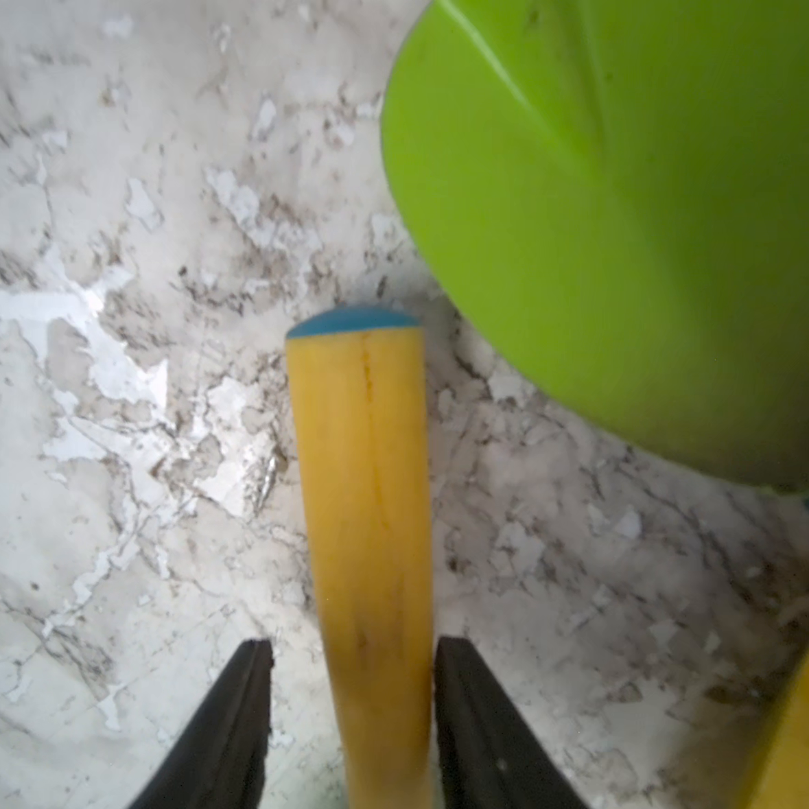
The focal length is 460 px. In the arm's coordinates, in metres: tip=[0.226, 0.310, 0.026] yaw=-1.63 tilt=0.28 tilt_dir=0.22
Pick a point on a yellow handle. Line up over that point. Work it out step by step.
Yellow handle: pixel (377, 639)
Spot straight below the gripper: (344, 672)
Error right in the picture ~ 0.007 m
Error up in the picture ~ 0.016 m
Picture right, in the arm's axes = (cos(yaw), sin(yaw)) = (cos(-1.63), sin(-1.63)) = (-0.059, -0.998)
Picture up, in the arm's axes = (-sin(yaw), cos(yaw)) = (0.998, -0.059)
Move = error right * picture right + error up * picture up = 0.007 * (-0.059, -0.998) + 0.016 * (0.998, -0.059) = (0.016, -0.008) m
New position = tip + move = (0.226, 0.310) + (0.016, -0.008) = (0.242, 0.302) m
Length of the move = sqrt(0.016**2 + (-0.008)**2) = 0.018 m
Already lined up (within 0.02 m)? 0.018 < 0.02, so yes
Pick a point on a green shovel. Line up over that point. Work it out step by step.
Green shovel: pixel (633, 158)
Spot straight below the gripper: (344, 672)
Error right in the picture ~ 0.052 m
Error up in the picture ~ 0.094 m
Picture right, in the arm's axes = (cos(yaw), sin(yaw)) = (cos(-1.63), sin(-1.63)) = (-0.059, -0.998)
Picture up, in the arm's axes = (-sin(yaw), cos(yaw)) = (0.998, -0.059)
Move = error right * picture right + error up * picture up = 0.052 * (-0.059, -0.998) + 0.094 * (0.998, -0.059) = (0.091, -0.057) m
New position = tip + move = (0.226, 0.310) + (0.091, -0.057) = (0.317, 0.253) m
Length of the move = sqrt(0.091**2 + (-0.057)**2) = 0.107 m
Already lined up (within 0.02 m)? 0.107 >= 0.02, so no
